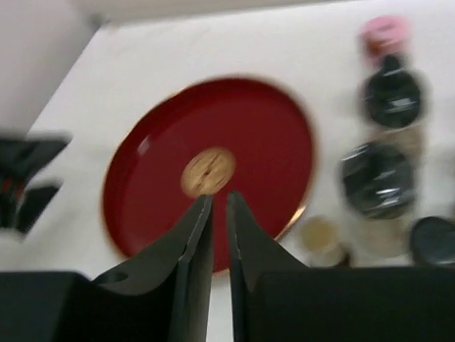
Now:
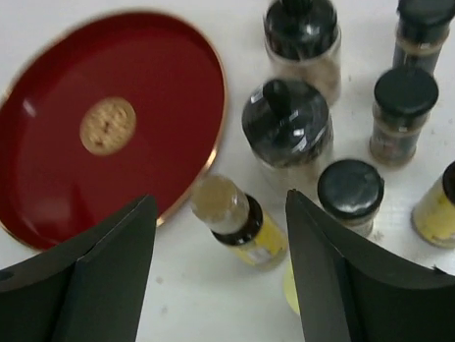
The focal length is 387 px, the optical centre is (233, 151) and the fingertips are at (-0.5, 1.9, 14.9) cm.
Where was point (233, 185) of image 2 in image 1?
[334, 228]
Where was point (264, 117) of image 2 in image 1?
[358, 174]
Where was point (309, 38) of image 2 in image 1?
[402, 108]
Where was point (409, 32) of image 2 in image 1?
out of view
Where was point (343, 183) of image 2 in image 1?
[432, 236]
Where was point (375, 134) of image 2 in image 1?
out of view
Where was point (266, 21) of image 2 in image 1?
[364, 91]
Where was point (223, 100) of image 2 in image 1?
[311, 161]
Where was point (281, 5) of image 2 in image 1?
[380, 78]
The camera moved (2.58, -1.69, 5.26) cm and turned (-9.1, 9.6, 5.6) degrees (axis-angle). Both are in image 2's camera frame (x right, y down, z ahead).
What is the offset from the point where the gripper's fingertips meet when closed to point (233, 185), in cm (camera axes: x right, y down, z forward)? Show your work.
Match in image 1: (334, 228)
Lens distortion: small
Corrected for the turn = (334, 228) rotated by (9.1, -9.6, -5.6) degrees = (270, 158)
Shift in x = 270 - 233 = 37 px
Pixels from centre = 270 - 233 = 37 px
Depth = (focal length × move right - pixels from centre × move ahead) / shift = (387 × 2.58 - 37 × 5.26) / 37 = (998.46 - 194.62) / 37 = 803.84 / 37 = 21.7 cm
Right of the camera = (x - centre x) × depth / focal length = (233 - 233) × 21.7 / 387 = 0.0 cm
Down from the camera = (y - centre y) × depth / focal length = (185 - 151) × 21.7 / 387 = 1.9 cm
From the fingertips = (right, down, depth) - fingertips = (0.0, 1.9, 21.7) - (-0.5, 1.9, 14.9) = (0.5, 0.0, 6.8) cm
Between the fingers? no
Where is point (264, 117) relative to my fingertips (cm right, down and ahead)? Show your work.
Match in image 1: (358, 174)
Lens distortion: small
Corrected for the turn = (358, 174) rotated by (9.1, -9.6, -5.6) degrees = (289, 104)
Shift in x = 289 - 264 = 25 px
Pixels from centre = 289 - 233 = 56 px
Depth = (focal length × move right - pixels from centre × move ahead) / shift = (387 × 2.58 - 56 × 5.26) / 25 = (998.46 - 294.56) / 25 = 703.9 / 25 = 28.2 cm
Right of the camera = (x - centre x) × depth / focal length = (264 - 233) × 28.2 / 387 = 2.3 cm
Down from the camera = (y - centre y) × depth / focal length = (117 - 151) × 28.2 / 387 = -2.5 cm
From the fingertips = (right, down, depth) - fingertips = (2.3, -2.5, 28.2) - (-0.5, 1.9, 14.9) = (2.8, -4.4, 13.3) cm
Between the fingers? no
